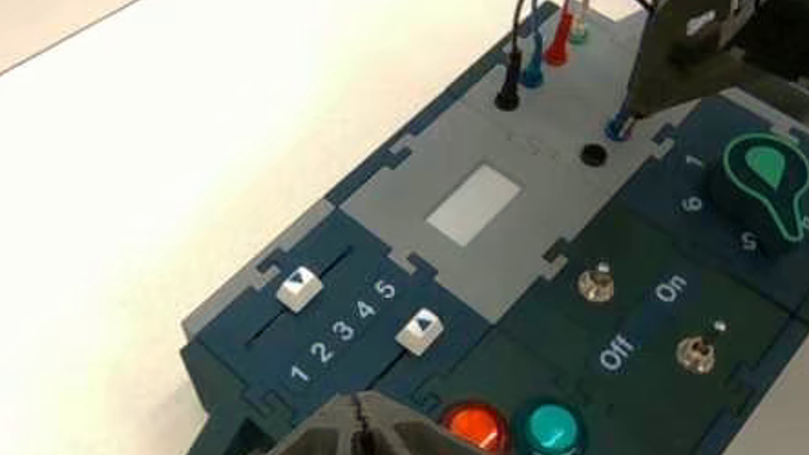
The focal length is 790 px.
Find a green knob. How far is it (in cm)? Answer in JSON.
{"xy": [760, 176], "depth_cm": 38.7}
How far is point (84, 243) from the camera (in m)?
0.483
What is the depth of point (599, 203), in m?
0.407
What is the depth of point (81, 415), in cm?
42.9
